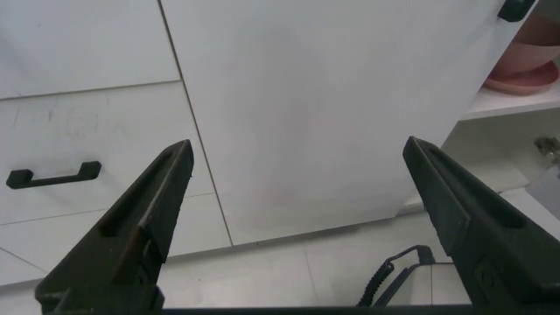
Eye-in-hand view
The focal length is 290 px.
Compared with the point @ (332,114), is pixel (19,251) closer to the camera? No.
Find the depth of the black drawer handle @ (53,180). The black drawer handle @ (53,180) sits about 36.0cm away.
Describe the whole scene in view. Two dark gripper fingers reach in from the lower corners in front of white cabinets with black handles. On the right, an open space with a white shelf holds pinkish dishware. A pale floor is visible below, with a dark, curved handle-like object near the bottom.
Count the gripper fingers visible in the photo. There are two gripper fingers.
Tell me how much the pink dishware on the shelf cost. I can't tell from the photo how much the pink dishware cost.
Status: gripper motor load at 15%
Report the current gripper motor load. The gripper motor load is 15%.
